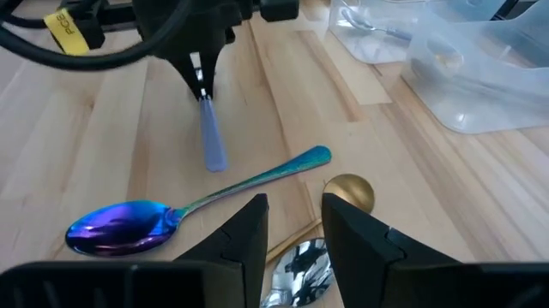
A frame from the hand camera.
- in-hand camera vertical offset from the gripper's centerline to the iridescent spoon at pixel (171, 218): 6 centimetres down.
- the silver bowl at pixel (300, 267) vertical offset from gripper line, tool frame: 8 centimetres down.
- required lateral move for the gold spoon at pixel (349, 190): Right.
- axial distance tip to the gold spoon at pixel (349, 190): 10 centimetres.
